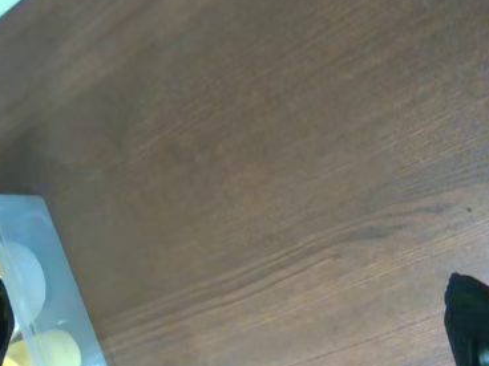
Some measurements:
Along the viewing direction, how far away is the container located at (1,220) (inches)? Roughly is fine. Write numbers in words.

sixteen inches

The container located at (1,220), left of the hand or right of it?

left

